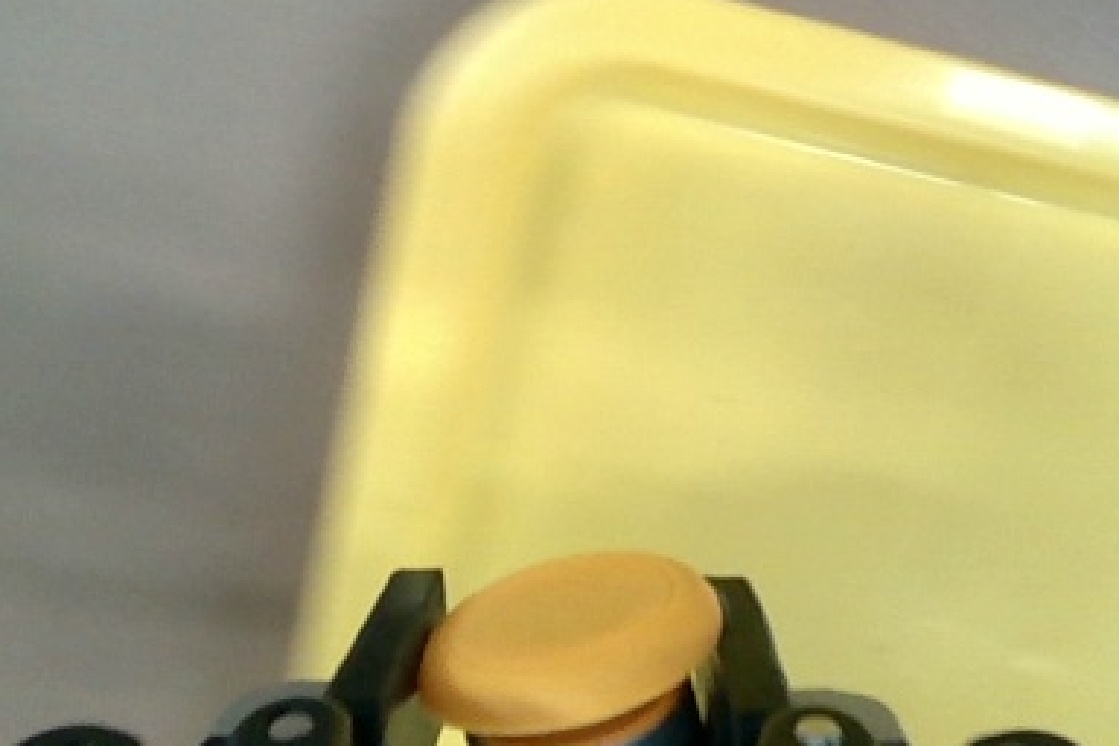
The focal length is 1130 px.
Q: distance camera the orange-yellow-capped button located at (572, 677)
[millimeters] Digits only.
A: 129
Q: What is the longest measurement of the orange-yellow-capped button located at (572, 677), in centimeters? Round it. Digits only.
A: 4
